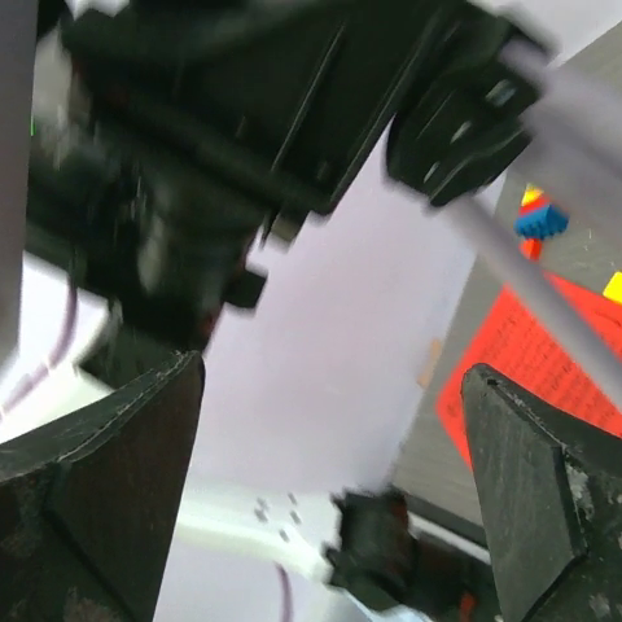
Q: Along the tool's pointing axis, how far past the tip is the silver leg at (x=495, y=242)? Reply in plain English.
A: Something like 2.4 in.
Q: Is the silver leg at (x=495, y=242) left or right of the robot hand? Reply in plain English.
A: Right, no doubt.
